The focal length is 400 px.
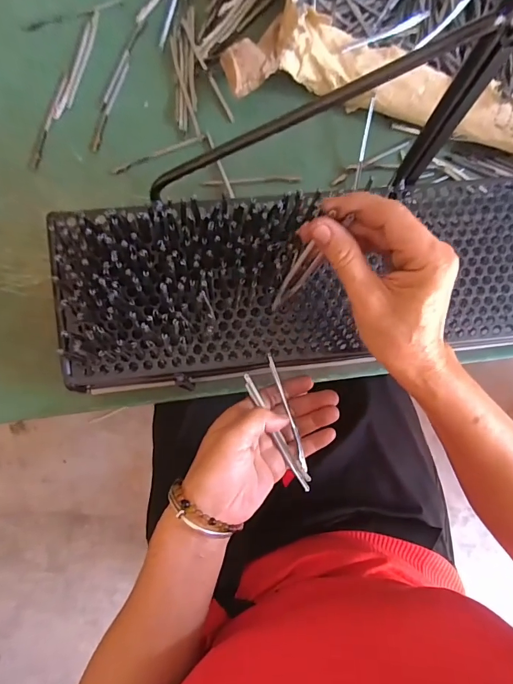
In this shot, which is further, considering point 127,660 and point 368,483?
point 368,483

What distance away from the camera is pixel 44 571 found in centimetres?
96.1

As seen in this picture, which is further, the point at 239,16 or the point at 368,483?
the point at 239,16

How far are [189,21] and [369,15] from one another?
0.603 ft

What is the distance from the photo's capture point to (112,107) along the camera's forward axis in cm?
47.7

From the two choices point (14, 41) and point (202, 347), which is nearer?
point (202, 347)

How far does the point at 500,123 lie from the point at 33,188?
480mm

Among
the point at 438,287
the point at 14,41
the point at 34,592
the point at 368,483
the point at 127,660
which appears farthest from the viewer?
the point at 34,592

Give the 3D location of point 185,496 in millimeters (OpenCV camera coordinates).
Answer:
(-50, 116, 279)

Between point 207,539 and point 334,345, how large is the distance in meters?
0.187

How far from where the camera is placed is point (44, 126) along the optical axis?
47.3 centimetres

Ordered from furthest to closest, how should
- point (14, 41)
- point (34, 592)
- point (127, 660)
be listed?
point (34, 592) > point (14, 41) > point (127, 660)

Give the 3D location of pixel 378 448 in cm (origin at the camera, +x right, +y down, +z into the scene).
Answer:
(14.8, 13.3, 45.0)

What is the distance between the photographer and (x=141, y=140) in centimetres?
47.1

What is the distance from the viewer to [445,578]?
15.10 inches

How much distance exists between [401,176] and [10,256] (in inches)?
15.34

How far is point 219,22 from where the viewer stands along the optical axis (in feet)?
1.601

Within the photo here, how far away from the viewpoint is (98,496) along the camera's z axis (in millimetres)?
997

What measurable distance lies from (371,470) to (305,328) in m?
0.210

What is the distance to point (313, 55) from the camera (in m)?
0.452

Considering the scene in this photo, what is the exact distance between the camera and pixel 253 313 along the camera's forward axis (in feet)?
1.149

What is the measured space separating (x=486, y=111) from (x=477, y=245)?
12.6cm

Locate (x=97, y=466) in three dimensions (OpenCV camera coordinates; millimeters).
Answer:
(-392, 327, 994)
